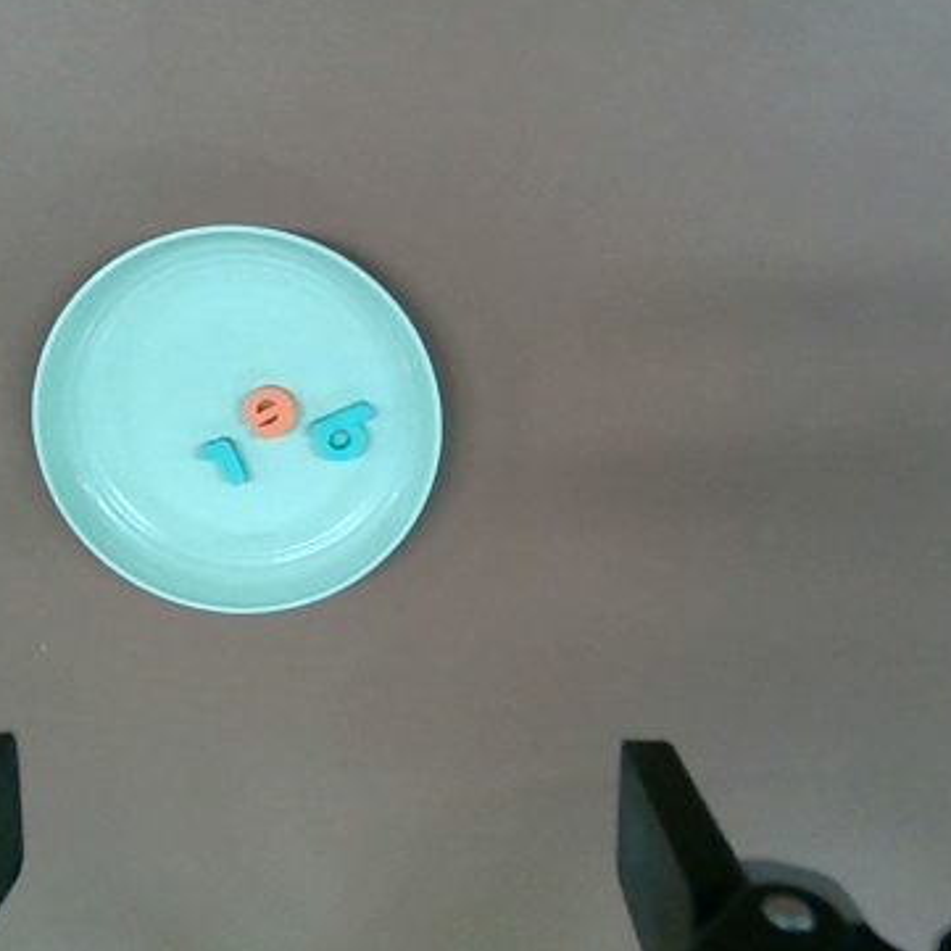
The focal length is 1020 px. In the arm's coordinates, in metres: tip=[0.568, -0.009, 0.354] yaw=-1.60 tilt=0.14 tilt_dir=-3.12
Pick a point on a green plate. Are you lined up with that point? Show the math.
Green plate: at (114, 451)
Where the gripper would land: (362, 331)
Error right in the picture ≈ -0.126 m
Error up in the picture ≈ -0.062 m
Picture right, in the arm's axes = (cos(yaw), sin(yaw)) = (cos(-1.60), sin(-1.60)) = (-0.029, -1.000)
Picture up, in the arm's axes = (-sin(yaw), cos(yaw)) = (1.000, -0.029)
Move = error right × picture right + error up × picture up = -0.126 × (-0.029, -1.000) + (-0.062) × (1.000, -0.029) = (-0.058, 0.128) m
Goal = tip + move = (0.568, -0.009) + (-0.058, 0.128) = (0.510, 0.119) m
Distance to move = √((-0.058)² + 0.128²) = 0.141 m
Lined up (within 0.02 m)? 0.141 ≥ 0.02, so no
